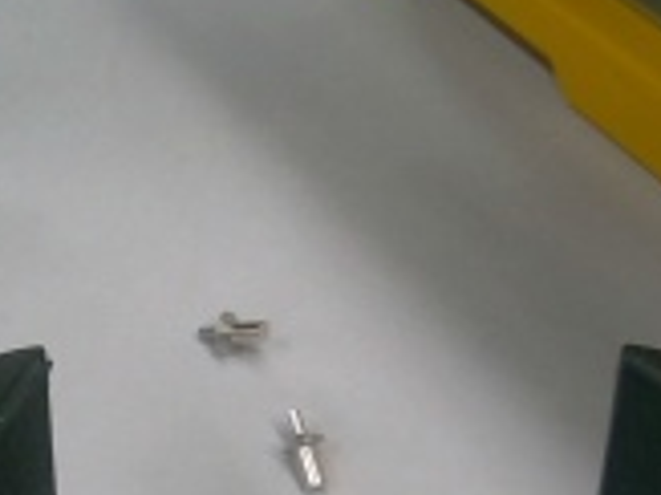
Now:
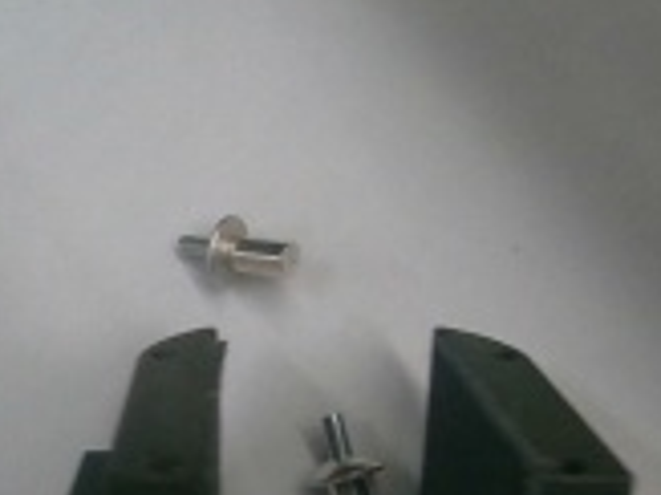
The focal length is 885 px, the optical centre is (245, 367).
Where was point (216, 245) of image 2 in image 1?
[220, 329]
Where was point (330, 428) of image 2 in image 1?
[290, 417]
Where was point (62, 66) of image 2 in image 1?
[123, 242]
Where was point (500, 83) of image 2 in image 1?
[381, 234]
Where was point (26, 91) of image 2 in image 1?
[103, 256]
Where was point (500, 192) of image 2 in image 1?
[385, 292]
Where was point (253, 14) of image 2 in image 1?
[234, 206]
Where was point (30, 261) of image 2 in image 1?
[111, 348]
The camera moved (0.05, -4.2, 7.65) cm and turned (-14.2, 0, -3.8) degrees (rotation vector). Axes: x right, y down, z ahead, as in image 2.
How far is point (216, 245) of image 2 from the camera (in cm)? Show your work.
In image 1: (220, 329)
Lens distortion: small
With the camera's turn undone = (220, 329) rotated by (14.2, 0, 3.8) degrees = (229, 101)
Disparity in y = 101 - 245 = -144 px
Pixels from centre = 101 - 367 = -266 px
Depth = (focal length * move down - pixels from centre * move ahead) / disparity = (885 * (-4.2) - (-266) * 7.65) / (-144) = (-3717 - (-2034.9)) / (-144) = -1682.1 / (-144) = 11.7 cm
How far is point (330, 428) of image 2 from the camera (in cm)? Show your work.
In image 1: (290, 417)
Lens distortion: small
With the camera's turn undone = (290, 417) rotated by (14.2, 0, 3.8) degrees = (295, 199)
Disparity in y = 199 - 428 = -229 px
Pixels from centre = 199 - 367 = -168 px
Depth = (focal length * move down - pixels from centre * move ahead) / disparity = (885 * (-4.2) - (-168) * 7.65) / (-229) = (-3717 - (-1285.2)) / (-229) = -2431.8 / (-229) = 10.6 cm
